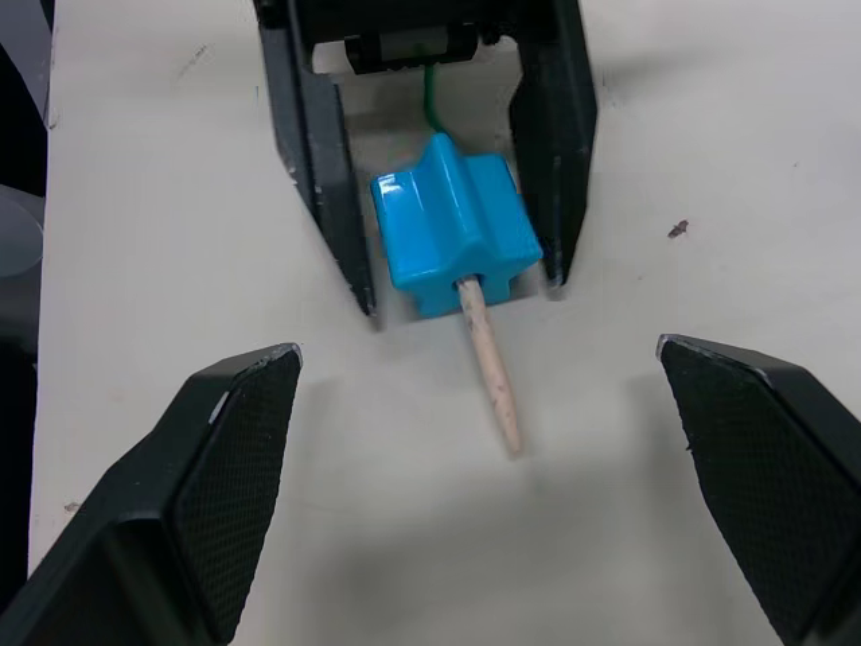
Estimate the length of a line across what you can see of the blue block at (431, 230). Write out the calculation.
Physical size ≈ 3.3 cm
Opposite edges: (384, 249), (520, 196)
Size in pixels = √((520 - 384)² + (249 - 196)²) = 146 px
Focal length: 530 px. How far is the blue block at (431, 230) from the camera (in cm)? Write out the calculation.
Depth = focal length · physical size / size in pixels = 530 · 3.3 / 146 = 12.0 cm
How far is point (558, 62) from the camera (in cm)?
12.4
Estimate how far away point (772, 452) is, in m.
0.07
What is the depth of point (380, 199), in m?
0.12
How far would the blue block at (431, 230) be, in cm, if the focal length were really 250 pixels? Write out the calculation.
Depth = focal length · physical size / size in pixels = 250 · 3.3 / 146 = 5.7 cm
